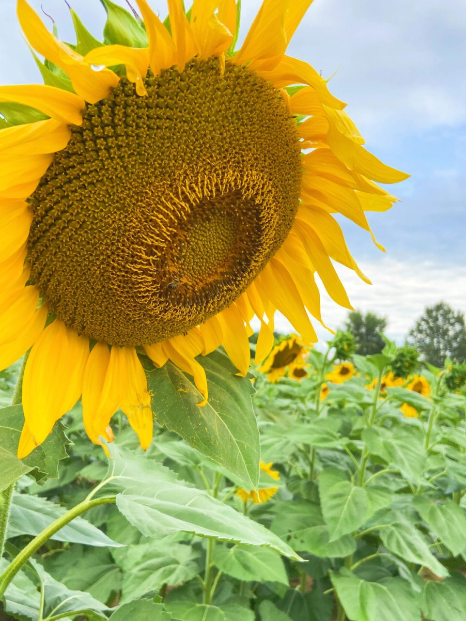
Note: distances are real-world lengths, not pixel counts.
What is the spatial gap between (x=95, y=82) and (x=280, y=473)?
3881mm

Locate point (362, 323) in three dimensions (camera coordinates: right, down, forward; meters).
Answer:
(8.14, 0.84, 38.20)

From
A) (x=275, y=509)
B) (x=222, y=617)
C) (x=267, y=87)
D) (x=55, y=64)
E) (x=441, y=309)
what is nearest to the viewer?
(x=55, y=64)

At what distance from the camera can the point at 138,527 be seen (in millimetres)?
946

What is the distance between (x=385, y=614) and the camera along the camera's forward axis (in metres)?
2.60

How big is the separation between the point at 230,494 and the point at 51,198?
232 cm

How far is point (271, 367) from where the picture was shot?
13.5ft

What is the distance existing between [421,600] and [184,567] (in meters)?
1.20

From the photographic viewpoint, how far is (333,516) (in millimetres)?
2685

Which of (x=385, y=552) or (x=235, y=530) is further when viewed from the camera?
(x=385, y=552)

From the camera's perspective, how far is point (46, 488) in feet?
12.8

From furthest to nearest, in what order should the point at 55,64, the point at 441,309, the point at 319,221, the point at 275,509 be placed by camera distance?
the point at 441,309 → the point at 275,509 → the point at 319,221 → the point at 55,64

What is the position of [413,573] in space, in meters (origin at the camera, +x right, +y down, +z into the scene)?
(0.94, 1.37, 3.11)

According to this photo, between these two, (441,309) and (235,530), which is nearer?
(235,530)

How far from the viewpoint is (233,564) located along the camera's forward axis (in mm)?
2564

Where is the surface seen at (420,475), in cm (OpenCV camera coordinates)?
(88, 77, 282)

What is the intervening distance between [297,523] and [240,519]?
6.36 feet

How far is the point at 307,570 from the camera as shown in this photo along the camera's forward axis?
10.3 feet

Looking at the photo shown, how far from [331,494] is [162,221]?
231 centimetres

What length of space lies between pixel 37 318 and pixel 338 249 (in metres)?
0.49

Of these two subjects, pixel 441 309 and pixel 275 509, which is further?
pixel 441 309

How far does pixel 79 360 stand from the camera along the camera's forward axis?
92 centimetres

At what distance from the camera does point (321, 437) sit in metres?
3.01
